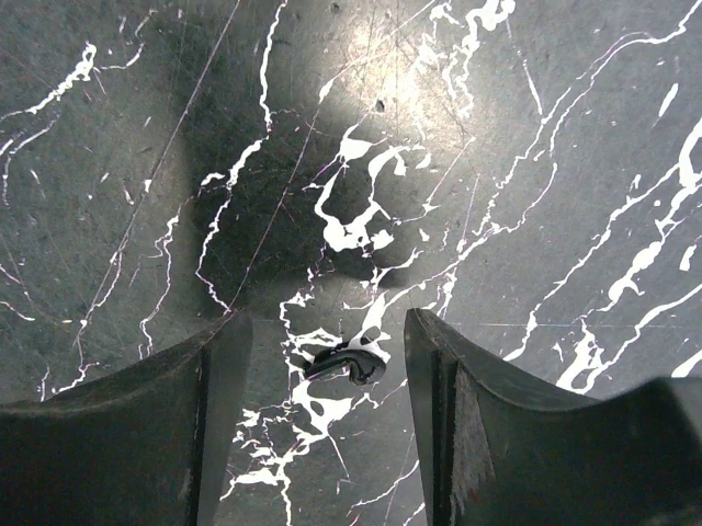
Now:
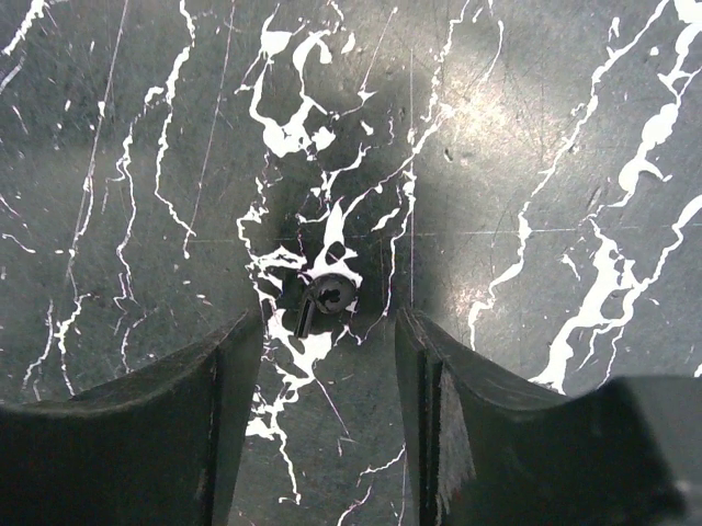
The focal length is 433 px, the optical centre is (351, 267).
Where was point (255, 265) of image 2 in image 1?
[290, 343]
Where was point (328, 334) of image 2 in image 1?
[348, 400]
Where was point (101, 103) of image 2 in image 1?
[148, 180]
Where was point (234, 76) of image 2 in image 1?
[305, 173]
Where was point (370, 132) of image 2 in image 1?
[425, 238]
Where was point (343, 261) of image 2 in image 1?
[377, 342]
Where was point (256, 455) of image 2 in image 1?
[256, 498]
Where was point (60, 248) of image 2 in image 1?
[70, 317]
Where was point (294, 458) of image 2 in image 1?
[293, 498]
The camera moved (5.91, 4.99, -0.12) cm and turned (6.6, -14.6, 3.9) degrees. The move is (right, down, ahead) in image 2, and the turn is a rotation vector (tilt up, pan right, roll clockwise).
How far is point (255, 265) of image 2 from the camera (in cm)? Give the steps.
Match in image 1: (290, 343)
Lens distortion: small
With the camera's turn undone = (290, 343) rotated by (-6.6, 14.6, -3.9) degrees = (408, 396)
Parallax in x = 408 - 255 = 153 px
Pixels from centre = 408 - 351 = 57 px
Depth = (focal length * move right - pixels from centre * move ahead) / parallax = (433 * 5.91 - 57 * (-0.12)) / 153 = (2559.03 - (-6.84)) / 153 = 2565.87 / 153 = 16.8 cm
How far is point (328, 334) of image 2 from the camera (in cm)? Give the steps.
Match in image 1: (348, 400)
Lens distortion: small
With the camera's turn undone = (348, 400) rotated by (-6.6, 14.6, -3.9) degrees = (475, 459)
Parallax in x = 475 - 328 = 147 px
Pixels from centre = 475 - 351 = 124 px
Depth = (focal length * move right - pixels from centre * move ahead) / parallax = (433 * 5.91 - 124 * (-0.12)) / 147 = (2559.03 - (-14.88)) / 147 = 2573.91 / 147 = 17.5 cm
